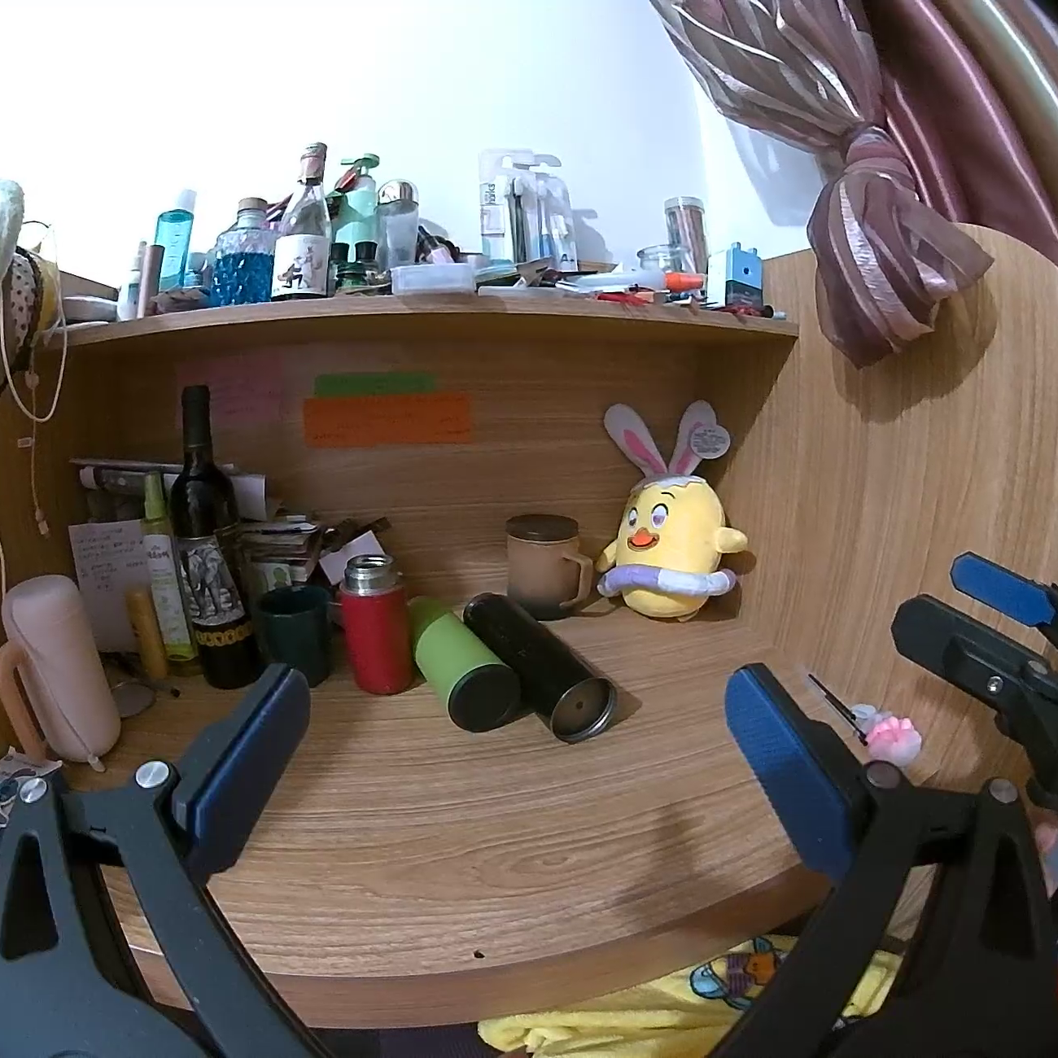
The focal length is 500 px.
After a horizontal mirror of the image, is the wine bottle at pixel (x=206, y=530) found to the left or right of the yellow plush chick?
right
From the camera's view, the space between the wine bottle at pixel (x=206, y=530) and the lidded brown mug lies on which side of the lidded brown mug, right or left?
left
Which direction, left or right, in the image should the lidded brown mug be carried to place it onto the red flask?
left
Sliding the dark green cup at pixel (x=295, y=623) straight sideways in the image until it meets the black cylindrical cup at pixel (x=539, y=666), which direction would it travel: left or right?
right
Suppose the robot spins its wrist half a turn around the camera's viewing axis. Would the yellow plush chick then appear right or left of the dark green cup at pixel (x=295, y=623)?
left
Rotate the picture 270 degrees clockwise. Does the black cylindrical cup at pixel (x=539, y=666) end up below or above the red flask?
above
